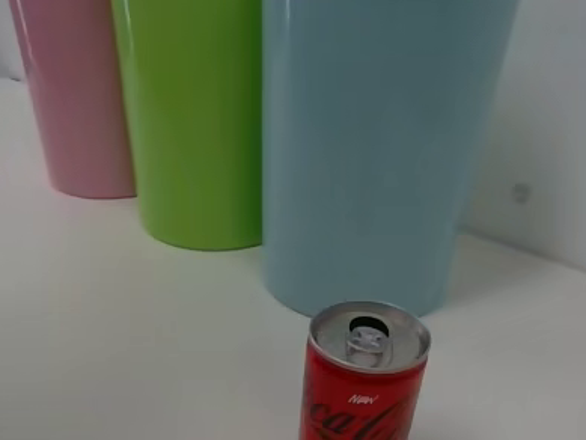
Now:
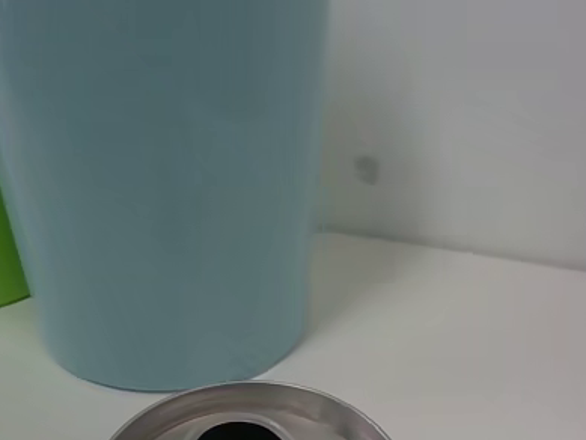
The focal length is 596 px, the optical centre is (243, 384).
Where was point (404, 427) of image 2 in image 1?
[482, 373]
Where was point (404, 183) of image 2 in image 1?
[547, 209]
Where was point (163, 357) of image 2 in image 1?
[338, 298]
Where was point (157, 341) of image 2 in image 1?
[337, 287]
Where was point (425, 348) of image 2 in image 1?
[519, 331]
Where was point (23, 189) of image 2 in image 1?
[281, 182]
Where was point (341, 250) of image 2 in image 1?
[485, 252]
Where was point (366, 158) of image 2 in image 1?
[522, 186]
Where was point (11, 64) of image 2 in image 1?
[295, 116]
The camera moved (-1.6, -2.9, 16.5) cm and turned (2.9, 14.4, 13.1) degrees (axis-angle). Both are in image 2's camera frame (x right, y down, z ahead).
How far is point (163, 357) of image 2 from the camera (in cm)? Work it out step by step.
In image 1: (338, 298)
Lens distortion: small
Without the rotation = (338, 298) rotated by (-2.9, -14.4, -13.1) degrees = (170, 327)
Shift in y = 327 - 357 = -30 px
Pixels from centre = 327 - 384 = -57 px
Depth = (focal length * move down - pixels from centre * move ahead) / shift = (596 * (-2.9) - (-57) * 16.5) / (-30) = (-1728.4 - (-940.5)) / (-30) = -787.9 / (-30) = 26.3 cm
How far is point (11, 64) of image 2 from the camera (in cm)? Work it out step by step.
In image 1: (295, 116)
Lens distortion: too large to triangulate
Estimated depth ~ 20.3 cm
